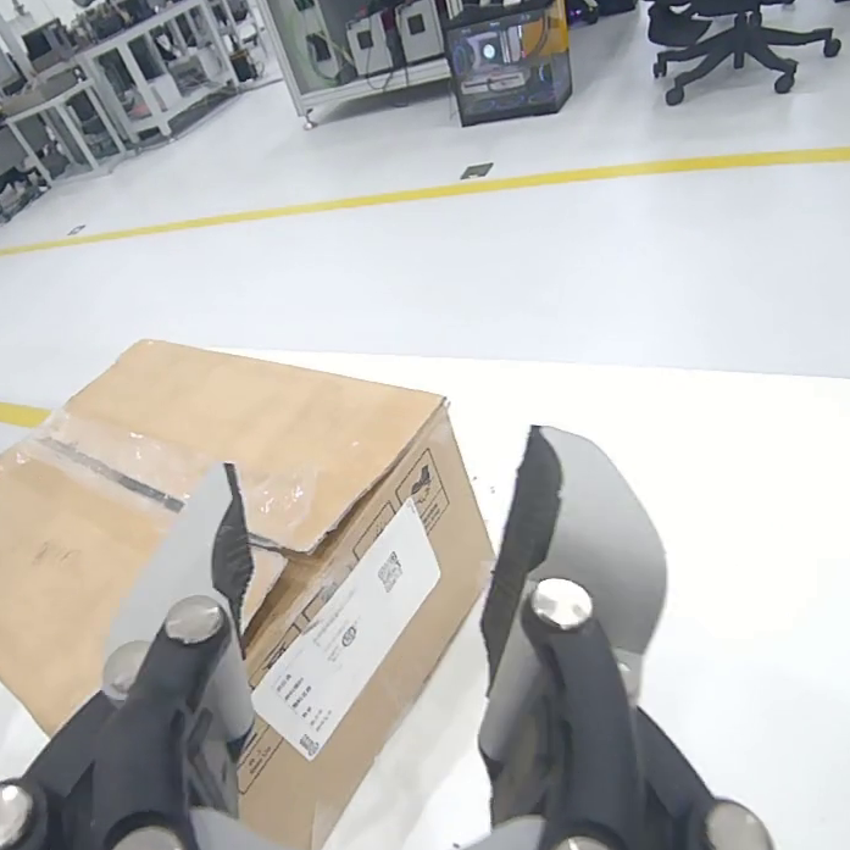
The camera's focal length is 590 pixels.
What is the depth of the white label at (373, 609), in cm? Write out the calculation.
Real span ≈ 12.9 cm
Endpoints: (278, 732), (428, 538)
Apparent span = √((428 - 278)² + (732 - 538)²) = 245 px
Depth = focal length × real span / apparent span = 590 × 12.9 / 245 = 31.1 cm
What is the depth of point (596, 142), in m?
2.176
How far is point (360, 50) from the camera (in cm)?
301.5
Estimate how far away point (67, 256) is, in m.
3.312
